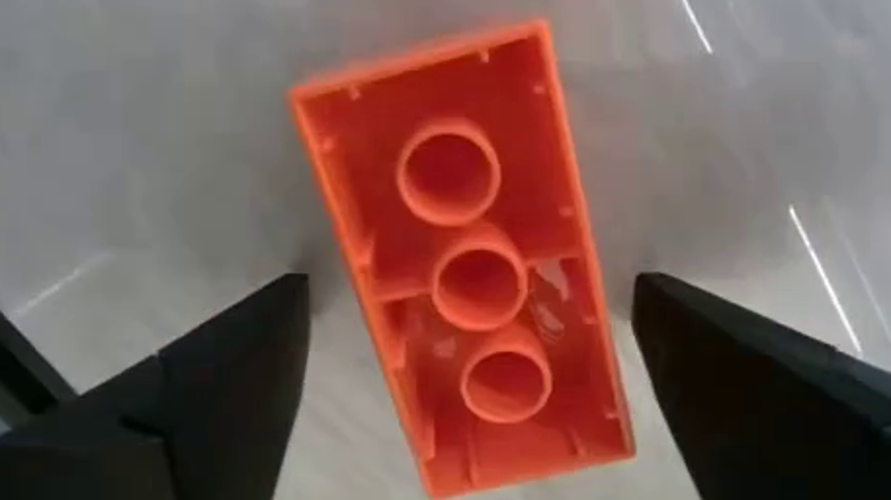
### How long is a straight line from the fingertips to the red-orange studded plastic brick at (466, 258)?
1.7 centimeters.

